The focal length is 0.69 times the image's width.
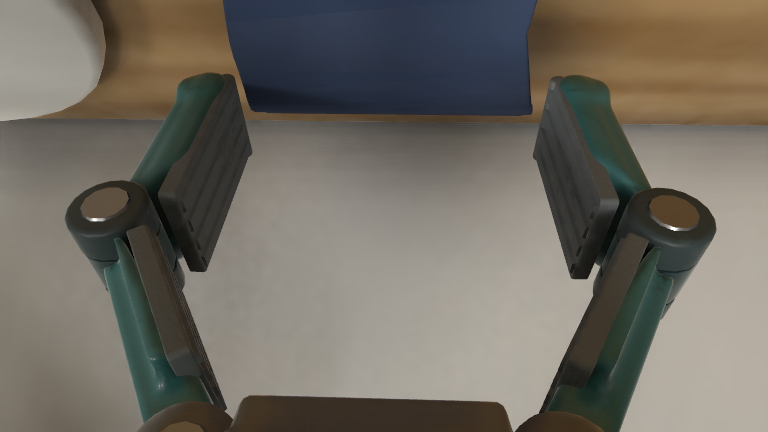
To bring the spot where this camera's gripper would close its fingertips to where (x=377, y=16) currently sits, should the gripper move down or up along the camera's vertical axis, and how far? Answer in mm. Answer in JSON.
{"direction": "up", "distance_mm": 18}

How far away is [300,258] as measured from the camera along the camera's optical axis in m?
0.273

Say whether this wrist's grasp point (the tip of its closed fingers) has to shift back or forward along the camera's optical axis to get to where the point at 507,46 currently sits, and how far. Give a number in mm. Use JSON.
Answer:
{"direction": "back", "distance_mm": 24}

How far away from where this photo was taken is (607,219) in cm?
10.3

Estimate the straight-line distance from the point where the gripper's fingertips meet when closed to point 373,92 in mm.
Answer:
11

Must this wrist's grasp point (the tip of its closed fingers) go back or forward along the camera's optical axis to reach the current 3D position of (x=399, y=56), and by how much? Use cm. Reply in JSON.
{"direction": "back", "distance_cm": 1.9}

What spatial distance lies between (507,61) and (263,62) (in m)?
0.054

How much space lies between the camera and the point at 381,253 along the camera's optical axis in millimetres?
272

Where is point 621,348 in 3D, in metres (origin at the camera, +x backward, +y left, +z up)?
(-0.078, -0.035, -0.019)

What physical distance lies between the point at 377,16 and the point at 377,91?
30 mm

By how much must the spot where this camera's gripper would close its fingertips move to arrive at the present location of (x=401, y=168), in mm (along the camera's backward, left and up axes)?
(-145, -7, 4)

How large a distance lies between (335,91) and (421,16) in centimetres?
3.7

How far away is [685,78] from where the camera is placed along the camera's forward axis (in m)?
0.224

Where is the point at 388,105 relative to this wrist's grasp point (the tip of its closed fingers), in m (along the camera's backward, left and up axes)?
(-0.007, 0.000, 0.008)

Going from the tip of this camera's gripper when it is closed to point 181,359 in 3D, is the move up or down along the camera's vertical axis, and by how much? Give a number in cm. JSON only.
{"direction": "down", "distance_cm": 4.2}

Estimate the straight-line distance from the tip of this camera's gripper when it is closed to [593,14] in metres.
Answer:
0.094

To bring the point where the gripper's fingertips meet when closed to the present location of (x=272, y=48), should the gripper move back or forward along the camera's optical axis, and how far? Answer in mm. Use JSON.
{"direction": "back", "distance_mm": 21}

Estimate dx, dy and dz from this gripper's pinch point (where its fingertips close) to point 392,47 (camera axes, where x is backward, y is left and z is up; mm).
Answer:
(22, 0, 14)

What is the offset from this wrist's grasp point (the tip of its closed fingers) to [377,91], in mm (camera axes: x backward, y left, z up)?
(1, 3, 10)

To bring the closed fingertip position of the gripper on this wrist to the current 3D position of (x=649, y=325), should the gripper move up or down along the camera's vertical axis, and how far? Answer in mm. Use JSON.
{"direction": "down", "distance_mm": 39}
